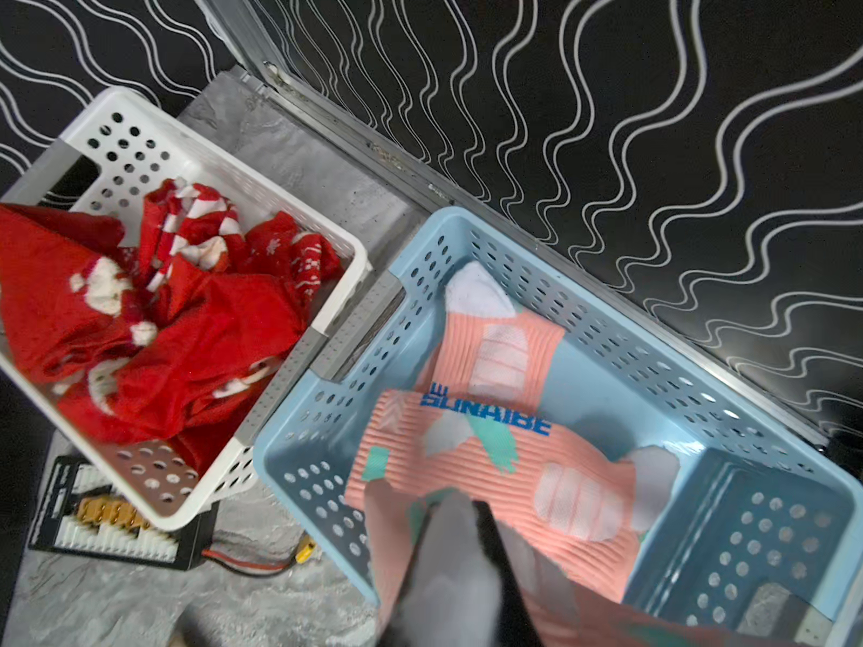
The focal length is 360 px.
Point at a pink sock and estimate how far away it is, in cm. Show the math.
Position in the image: (580, 504)
Opposite edges: (367, 426), (646, 527)
Size in pixels = sqrt((646 - 367)**2 + (527 - 426)**2) = 297 px
Physical size ~ 19.7 cm
Depth = focal length * physical size / size in pixels = 360 * 19.7 / 297 = 23.9 cm
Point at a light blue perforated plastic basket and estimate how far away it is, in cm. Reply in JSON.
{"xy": [767, 516], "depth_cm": 23.9}
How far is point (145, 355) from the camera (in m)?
0.24
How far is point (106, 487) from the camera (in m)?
0.30
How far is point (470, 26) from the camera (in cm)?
19.9
